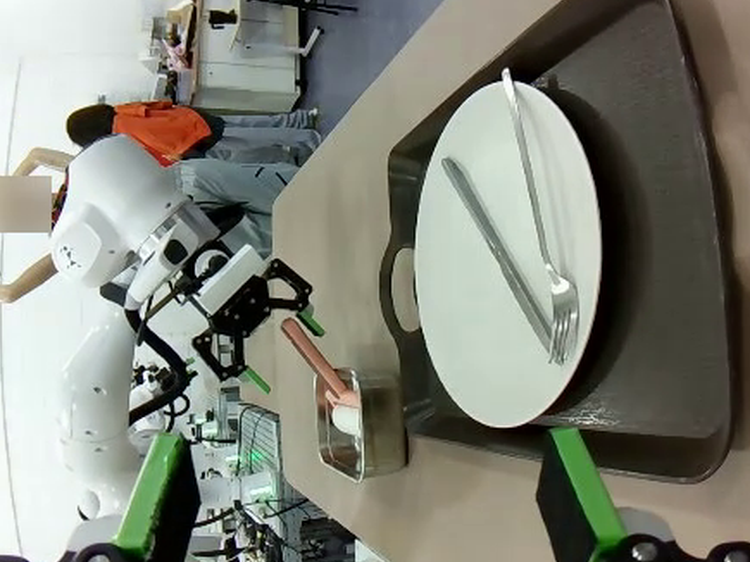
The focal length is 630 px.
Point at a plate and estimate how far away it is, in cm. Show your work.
Position in the image: (483, 305)
Endpoints: (507, 109), (507, 426)
Apparent span = 426 - 109 = 317 px
Physical span ≈ 23.3 cm
Depth = focal length · physical span / apparent span = 630 · 23.3 / 317 = 46.3 cm
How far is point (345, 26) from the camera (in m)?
3.45
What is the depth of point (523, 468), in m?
0.46
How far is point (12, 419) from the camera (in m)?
4.10
